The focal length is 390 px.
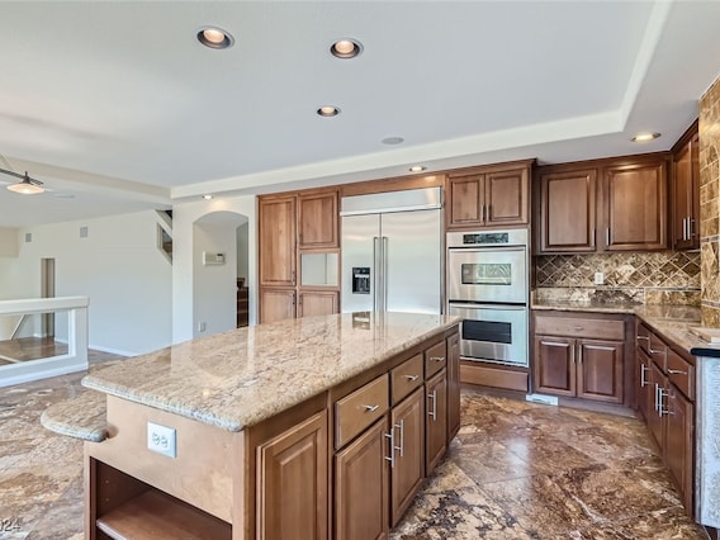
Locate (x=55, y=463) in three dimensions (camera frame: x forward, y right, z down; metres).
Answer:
(2.48, -1.96, 1.25)

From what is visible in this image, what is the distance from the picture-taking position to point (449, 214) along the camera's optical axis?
390 cm

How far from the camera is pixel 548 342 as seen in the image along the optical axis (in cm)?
353

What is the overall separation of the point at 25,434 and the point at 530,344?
4.19 m

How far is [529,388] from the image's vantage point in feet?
11.8

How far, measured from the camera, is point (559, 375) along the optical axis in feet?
11.5

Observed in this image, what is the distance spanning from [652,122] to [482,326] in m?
2.05

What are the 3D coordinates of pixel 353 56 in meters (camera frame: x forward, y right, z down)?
(2.06, -0.04, -1.13)

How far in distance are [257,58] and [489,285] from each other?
108 inches

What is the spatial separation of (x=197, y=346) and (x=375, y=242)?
2765mm

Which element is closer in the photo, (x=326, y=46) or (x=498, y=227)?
(x=326, y=46)

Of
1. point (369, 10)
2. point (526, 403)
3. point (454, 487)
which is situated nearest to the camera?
point (369, 10)

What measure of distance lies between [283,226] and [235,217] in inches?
39.8

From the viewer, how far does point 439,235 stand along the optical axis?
154 inches

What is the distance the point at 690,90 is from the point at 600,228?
4.99 ft

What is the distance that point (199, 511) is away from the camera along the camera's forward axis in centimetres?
132

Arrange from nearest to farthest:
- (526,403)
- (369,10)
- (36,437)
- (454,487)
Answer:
1. (369,10)
2. (454,487)
3. (36,437)
4. (526,403)

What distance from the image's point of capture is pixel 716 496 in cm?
174

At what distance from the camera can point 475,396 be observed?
378cm

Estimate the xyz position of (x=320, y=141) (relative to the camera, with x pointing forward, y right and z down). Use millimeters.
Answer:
(3418, -351, -1130)

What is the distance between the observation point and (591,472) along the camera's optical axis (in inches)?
94.0

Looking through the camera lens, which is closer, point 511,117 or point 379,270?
point 511,117

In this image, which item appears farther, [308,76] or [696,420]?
[308,76]
